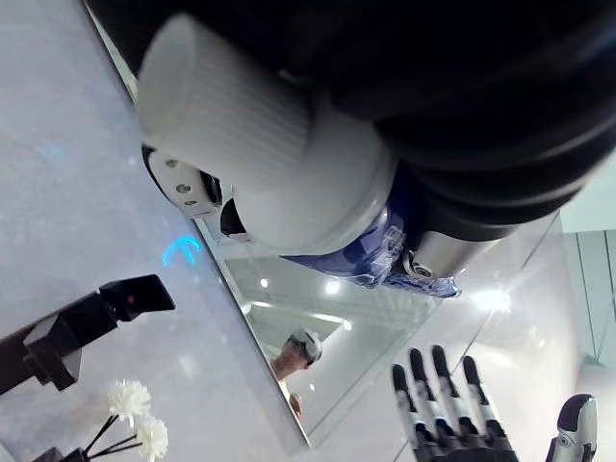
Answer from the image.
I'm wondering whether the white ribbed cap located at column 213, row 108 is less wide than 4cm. Yes
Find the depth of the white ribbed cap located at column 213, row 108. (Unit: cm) 5.3cm
